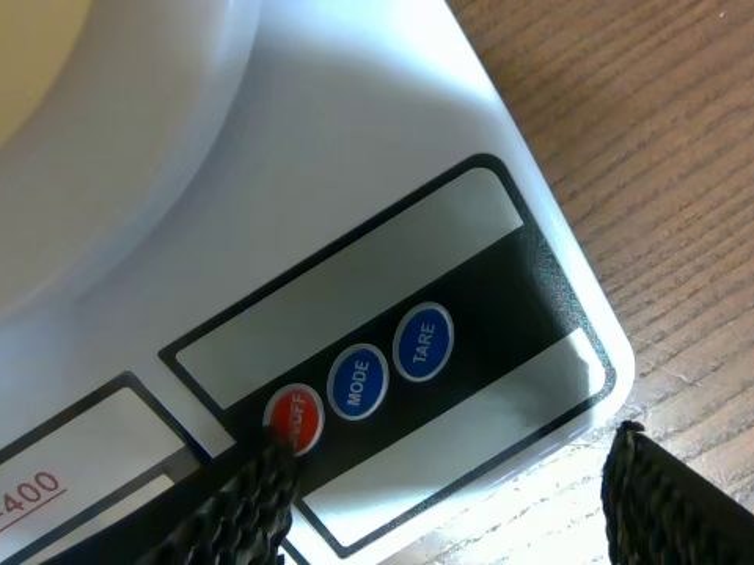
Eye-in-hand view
How far must the fingertips go to be at the scale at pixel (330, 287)?
1: 39 millimeters
2: 27 millimeters
3: 19 millimeters
1
